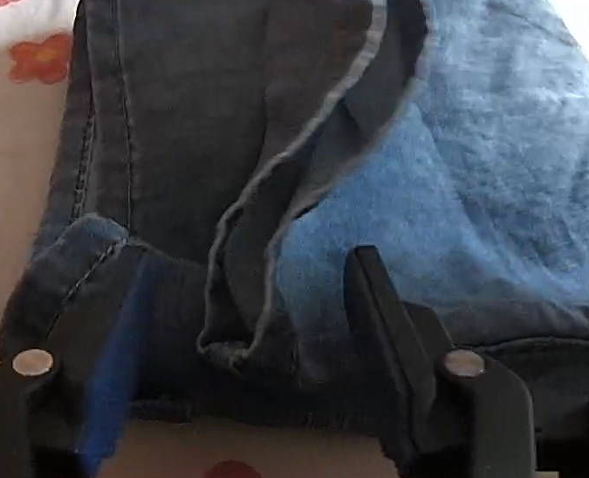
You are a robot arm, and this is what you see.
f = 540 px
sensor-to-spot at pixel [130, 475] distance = 6 inches
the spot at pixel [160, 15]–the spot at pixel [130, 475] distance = 7 inches
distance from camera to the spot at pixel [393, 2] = 6 inches
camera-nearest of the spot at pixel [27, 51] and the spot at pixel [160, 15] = the spot at pixel [160, 15]
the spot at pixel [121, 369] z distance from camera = 4 inches
